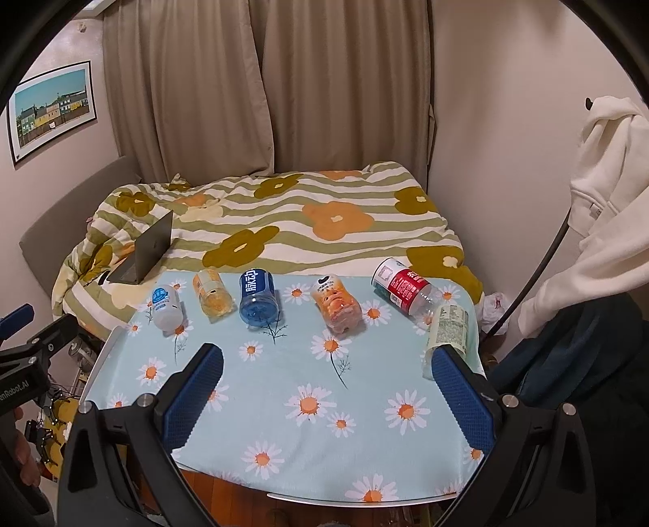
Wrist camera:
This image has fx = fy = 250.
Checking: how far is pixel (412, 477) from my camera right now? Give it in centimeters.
22.1 centimeters.
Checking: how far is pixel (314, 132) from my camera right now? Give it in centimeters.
137.5 centimeters.
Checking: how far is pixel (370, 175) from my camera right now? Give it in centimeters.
131.8 centimeters.
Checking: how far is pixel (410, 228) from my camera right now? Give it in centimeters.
90.5 centimeters.
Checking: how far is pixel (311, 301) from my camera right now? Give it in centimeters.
45.5 centimeters.
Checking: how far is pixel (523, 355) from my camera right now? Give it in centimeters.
25.3 centimeters.
